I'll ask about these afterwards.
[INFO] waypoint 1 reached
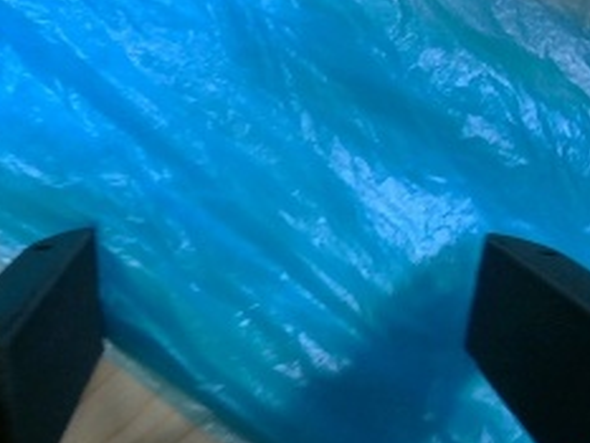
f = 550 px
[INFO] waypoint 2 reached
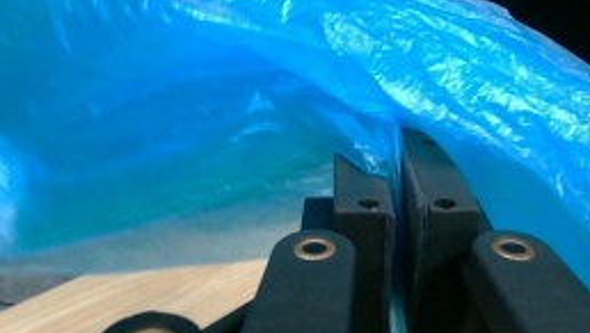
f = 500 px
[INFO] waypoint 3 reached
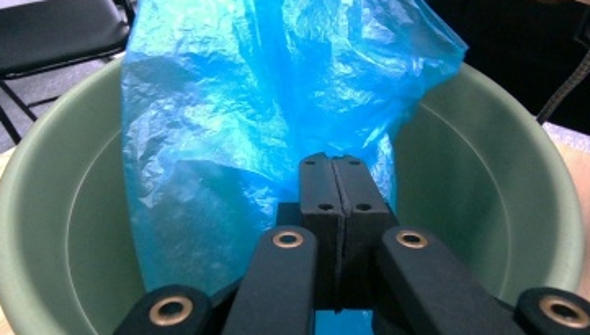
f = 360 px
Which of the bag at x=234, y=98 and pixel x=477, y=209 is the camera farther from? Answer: pixel x=477, y=209
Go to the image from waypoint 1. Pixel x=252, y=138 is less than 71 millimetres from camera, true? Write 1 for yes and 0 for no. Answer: 0
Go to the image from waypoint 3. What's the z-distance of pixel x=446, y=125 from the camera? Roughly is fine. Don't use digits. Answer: two hundred two millimetres
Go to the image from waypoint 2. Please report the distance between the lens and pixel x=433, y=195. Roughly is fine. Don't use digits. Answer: eighty millimetres
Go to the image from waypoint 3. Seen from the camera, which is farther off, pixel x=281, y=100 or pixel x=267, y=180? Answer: pixel x=281, y=100
